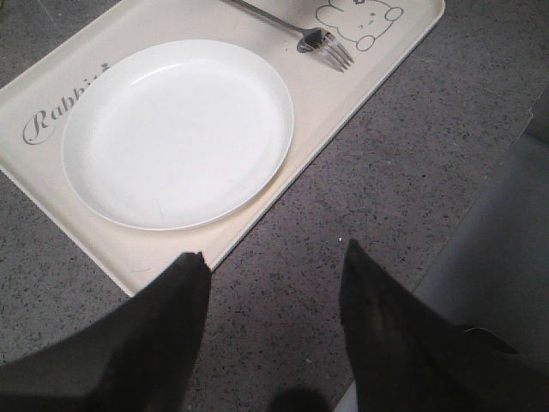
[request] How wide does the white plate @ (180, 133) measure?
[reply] 182mm
